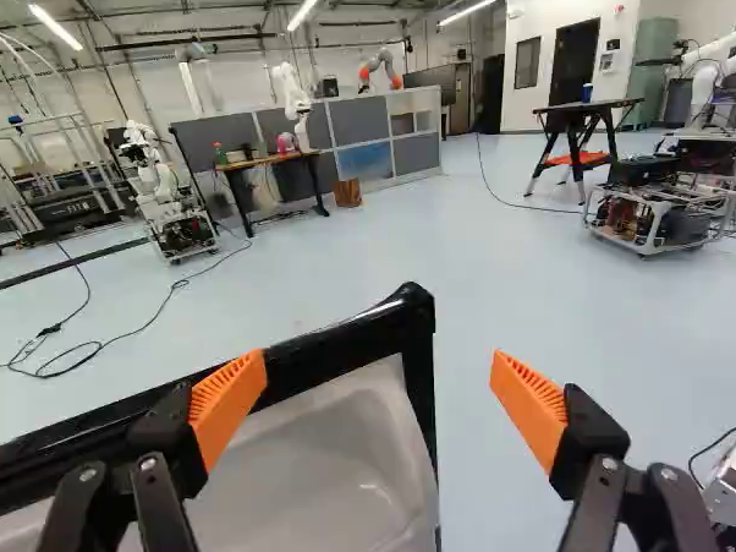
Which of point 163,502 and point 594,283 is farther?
point 594,283

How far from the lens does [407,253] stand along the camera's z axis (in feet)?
7.589

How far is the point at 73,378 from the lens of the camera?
1576 millimetres

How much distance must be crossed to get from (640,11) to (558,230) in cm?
665.2

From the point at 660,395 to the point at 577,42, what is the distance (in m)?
8.433

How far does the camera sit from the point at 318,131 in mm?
3756

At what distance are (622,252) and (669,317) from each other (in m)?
0.715

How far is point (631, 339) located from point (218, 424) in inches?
63.28

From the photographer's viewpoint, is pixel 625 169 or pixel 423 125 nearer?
pixel 625 169

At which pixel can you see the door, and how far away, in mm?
[366,457], 234 mm

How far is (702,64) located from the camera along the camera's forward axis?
196.8cm

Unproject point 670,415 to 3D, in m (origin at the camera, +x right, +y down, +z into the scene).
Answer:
(0.984, 0.453, 0.861)

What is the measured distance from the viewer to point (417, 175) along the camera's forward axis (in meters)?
4.574

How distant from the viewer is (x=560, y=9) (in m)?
6.305

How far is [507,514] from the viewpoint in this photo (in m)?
0.704

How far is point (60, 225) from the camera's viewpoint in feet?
14.897

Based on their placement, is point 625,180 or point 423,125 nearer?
point 625,180

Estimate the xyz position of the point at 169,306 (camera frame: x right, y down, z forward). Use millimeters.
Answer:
(-1441, 227, 2161)
